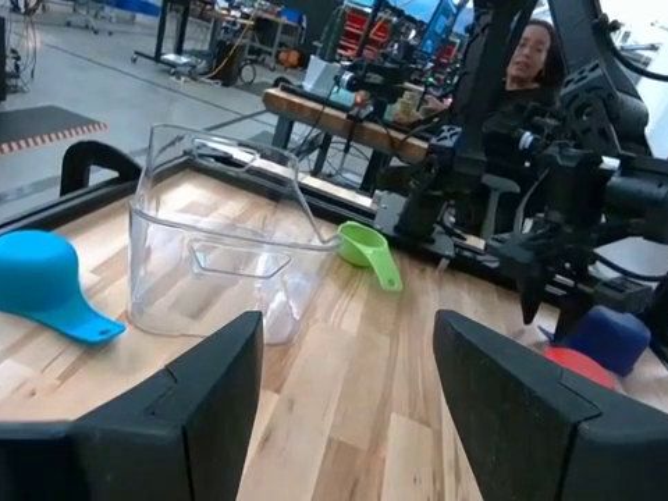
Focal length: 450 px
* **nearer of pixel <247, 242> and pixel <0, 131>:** pixel <247, 242>
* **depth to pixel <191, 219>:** 56.0 centimetres
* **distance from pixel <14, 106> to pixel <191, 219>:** 344.6 centimetres
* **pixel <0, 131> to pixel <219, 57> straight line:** 330.0 centimetres
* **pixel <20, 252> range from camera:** 33.4 centimetres
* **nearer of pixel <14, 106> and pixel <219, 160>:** pixel <219, 160>
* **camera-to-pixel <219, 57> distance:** 545.8 centimetres
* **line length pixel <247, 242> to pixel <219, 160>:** 43.2 centimetres
